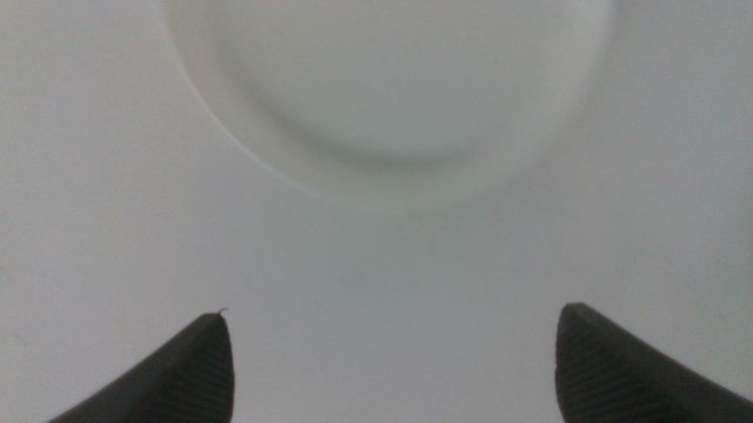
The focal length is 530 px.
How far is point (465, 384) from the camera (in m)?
0.27
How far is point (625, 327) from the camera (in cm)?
26.7
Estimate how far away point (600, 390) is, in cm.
9.8
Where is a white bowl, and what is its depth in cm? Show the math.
Position in the image: (388, 87)
Edge pixels: (207, 106), (575, 106)
Span in the image = 575 - 207 = 368 px
Real span ≈ 17.1 cm
Depth = focal length × real span / span in the image = 530 × 17.1 / 368 = 24.6 cm
